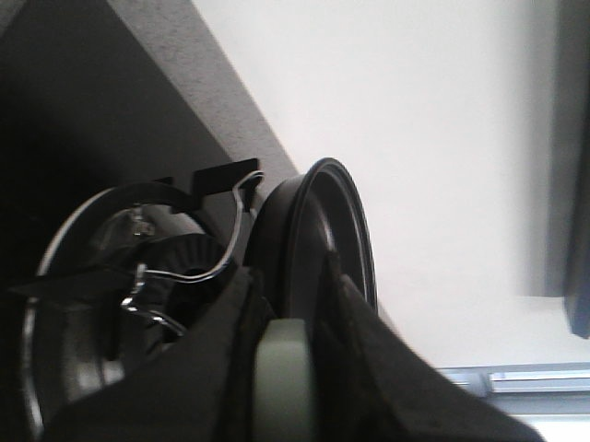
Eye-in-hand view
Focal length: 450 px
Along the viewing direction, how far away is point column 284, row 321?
11.0 centimeters
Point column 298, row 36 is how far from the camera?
40.4 centimeters
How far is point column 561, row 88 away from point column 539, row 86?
2.1 centimeters
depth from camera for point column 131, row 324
21.3 centimeters
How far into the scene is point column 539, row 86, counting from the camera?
42.6 centimeters
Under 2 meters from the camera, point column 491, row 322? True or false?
true
